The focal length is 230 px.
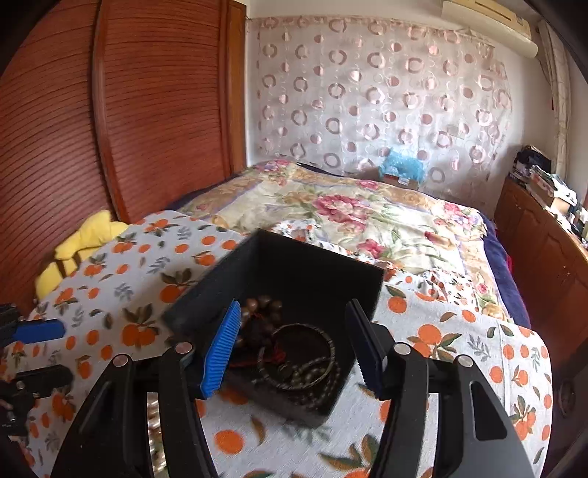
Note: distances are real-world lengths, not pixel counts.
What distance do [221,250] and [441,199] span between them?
1.93m

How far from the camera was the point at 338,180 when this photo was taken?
123.4 cm

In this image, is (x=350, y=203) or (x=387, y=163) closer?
(x=350, y=203)

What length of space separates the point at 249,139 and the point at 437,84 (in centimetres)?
183.8

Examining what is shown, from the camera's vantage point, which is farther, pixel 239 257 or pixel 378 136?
pixel 378 136

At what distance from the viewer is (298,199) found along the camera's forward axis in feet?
3.49

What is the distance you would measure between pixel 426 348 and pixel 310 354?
0.363 feet

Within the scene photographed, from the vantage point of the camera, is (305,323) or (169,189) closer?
(305,323)

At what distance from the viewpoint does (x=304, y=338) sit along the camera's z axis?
0.581ft

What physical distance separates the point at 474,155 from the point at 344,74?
1.24 meters

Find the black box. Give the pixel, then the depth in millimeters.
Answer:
[279,291], 221 millimeters

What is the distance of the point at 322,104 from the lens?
1634 millimetres

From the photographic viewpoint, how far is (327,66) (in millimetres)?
1411

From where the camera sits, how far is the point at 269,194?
3.529 ft

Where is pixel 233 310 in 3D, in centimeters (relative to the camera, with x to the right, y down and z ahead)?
(-2.9, 3.0, 10.5)

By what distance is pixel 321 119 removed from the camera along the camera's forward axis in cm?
172.1

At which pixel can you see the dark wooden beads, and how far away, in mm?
(262,311), 199 mm

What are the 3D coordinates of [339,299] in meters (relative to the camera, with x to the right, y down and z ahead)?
(0.043, 0.048, 0.202)

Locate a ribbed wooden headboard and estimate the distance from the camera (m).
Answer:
(147,110), 0.639 m

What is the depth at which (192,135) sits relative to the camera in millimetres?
916

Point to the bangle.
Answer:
[297, 359]

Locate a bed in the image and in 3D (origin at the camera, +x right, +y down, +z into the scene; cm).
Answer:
[341,210], at (21.5, -16.7, 97.7)
